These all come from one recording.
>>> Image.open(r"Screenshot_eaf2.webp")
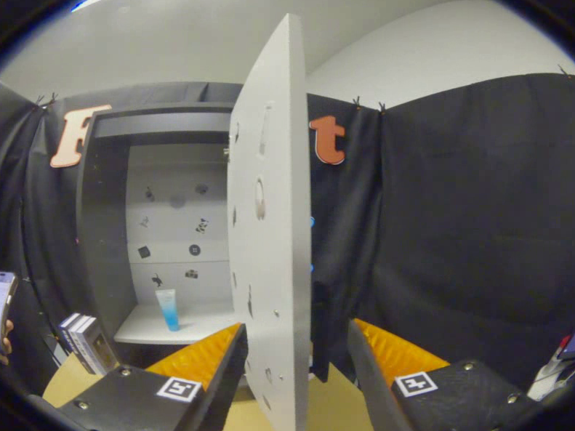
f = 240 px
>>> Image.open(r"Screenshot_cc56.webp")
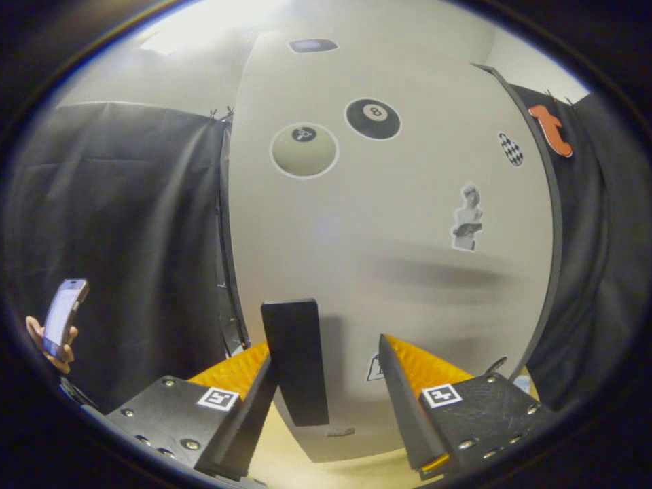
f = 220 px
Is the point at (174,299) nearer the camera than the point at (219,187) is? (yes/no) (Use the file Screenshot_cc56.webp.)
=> Yes
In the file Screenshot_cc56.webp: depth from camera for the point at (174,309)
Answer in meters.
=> 0.643 metres
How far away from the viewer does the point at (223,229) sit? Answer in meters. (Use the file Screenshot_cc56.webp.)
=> 0.889 metres
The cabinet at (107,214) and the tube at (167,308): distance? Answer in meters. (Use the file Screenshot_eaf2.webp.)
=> 0.319 metres
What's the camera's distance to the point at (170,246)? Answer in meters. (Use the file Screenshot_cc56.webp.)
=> 0.662 metres
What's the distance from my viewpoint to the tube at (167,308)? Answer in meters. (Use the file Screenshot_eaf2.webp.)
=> 0.491 metres
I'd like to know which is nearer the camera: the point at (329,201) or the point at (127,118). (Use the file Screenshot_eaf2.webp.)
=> The point at (127,118)
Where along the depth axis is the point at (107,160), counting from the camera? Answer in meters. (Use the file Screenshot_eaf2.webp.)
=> 0.468 metres
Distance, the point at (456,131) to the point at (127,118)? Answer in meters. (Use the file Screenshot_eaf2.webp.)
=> 1.069 metres
